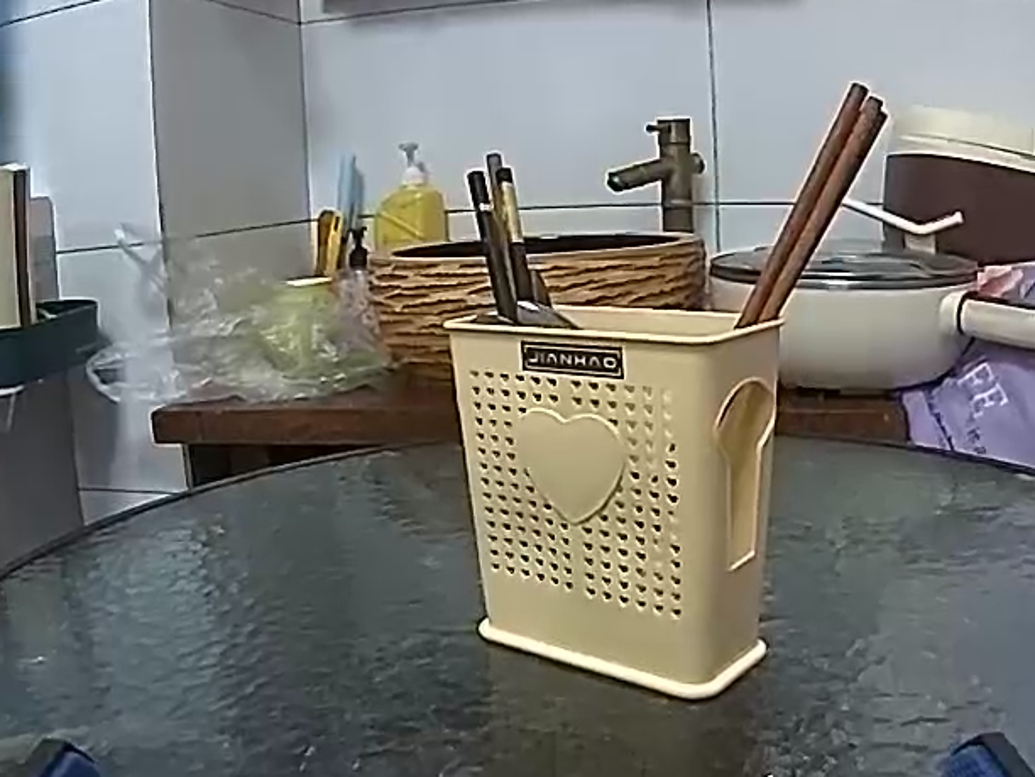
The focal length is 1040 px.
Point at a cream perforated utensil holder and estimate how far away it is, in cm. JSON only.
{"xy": [616, 439], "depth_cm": 42.6}
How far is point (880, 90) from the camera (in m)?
1.29
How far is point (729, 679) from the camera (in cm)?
44.2
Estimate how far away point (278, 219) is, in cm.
140.9
